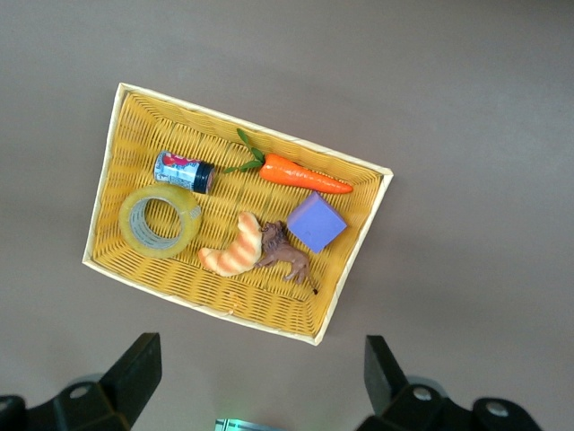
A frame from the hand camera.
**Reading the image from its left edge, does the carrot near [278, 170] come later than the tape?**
yes

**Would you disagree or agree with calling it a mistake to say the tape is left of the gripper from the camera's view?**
disagree

